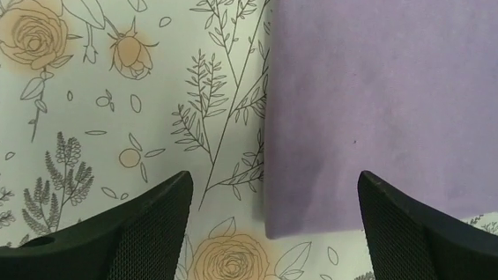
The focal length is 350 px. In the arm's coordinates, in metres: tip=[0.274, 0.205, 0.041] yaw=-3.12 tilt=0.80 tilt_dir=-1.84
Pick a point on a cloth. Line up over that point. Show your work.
Cloth: at (414, 72)
Going straight down, the gripper lands at: (258, 165)
Gap right in the image ≈ 0.089 m
Gap up in the image ≈ 0.048 m
Image right, in the arm's axes = (cos(yaw), sin(yaw)) = (cos(-3.12), sin(-3.12)) = (-1.000, -0.022)
Image up, in the arm's axes = (-sin(yaw), cos(yaw)) = (0.022, -1.000)
Move = gap right × image right + gap up × image up = 0.089 × (-1.000, -0.022) + 0.048 × (0.022, -1.000) = (-0.088, -0.050) m
Target = tip + move = (0.274, 0.205) + (-0.088, -0.050) = (0.186, 0.155) m
Length of the move = √((-0.088)² + (-0.050)²) = 0.101 m
Lined up to begin with (within 0.02 m)? 0.101 ≥ 0.02, so no
